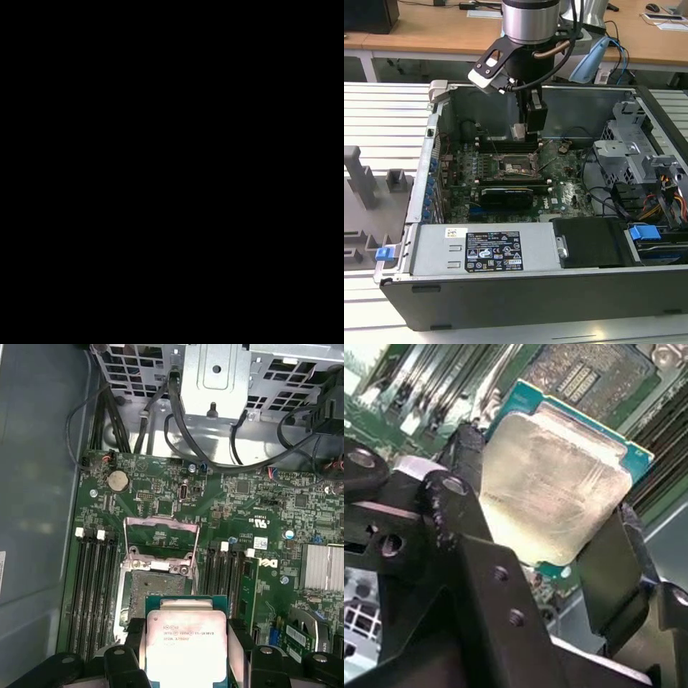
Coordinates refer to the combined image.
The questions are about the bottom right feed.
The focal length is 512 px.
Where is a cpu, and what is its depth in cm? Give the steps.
Pixel: (551, 480)
Opposite edges: (484, 447), (607, 518)
Span in pixels = √((607 - 484)² + (518 - 447)²) = 142 px
Real span ≈ 4.2 cm
Depth = focal length · real span / span in pixels = 512 · 4.2 / 142 = 15.1 cm
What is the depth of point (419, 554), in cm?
10.8
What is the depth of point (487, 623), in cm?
7.4
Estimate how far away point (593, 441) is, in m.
0.14
